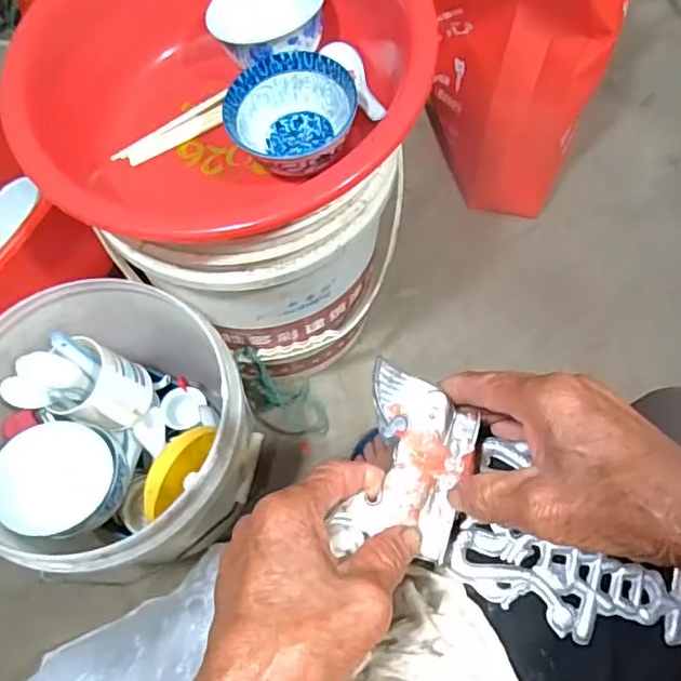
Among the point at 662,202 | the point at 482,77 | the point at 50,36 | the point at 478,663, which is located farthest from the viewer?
the point at 662,202

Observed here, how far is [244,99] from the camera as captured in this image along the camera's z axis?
540 millimetres

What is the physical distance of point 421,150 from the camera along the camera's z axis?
965 millimetres

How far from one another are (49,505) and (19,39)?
0.416 m

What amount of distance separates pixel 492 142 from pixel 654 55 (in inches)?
16.90

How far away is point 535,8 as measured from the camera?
2.417ft

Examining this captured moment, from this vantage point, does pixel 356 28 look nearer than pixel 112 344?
Yes

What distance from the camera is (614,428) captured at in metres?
0.245

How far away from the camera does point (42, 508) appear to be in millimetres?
590

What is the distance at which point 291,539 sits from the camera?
24.3 centimetres

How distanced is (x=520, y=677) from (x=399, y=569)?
91 millimetres

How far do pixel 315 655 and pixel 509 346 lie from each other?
690 mm

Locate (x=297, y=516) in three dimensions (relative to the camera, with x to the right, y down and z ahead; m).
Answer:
(-0.017, 0.071, 0.250)

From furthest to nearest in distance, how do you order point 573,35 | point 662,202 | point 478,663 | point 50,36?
point 662,202, point 573,35, point 50,36, point 478,663

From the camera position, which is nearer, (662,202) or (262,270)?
(262,270)

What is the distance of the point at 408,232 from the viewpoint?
3.024 feet

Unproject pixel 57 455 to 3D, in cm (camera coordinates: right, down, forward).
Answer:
(-28.8, 11.7, 62.8)

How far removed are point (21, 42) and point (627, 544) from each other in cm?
56.4

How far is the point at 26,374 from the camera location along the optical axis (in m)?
0.619

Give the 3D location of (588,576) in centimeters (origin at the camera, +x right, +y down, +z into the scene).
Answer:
(12.3, 11.7, 30.5)

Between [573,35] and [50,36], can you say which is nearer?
[50,36]

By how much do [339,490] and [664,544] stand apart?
0.130 m

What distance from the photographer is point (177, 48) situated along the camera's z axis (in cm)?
60.8
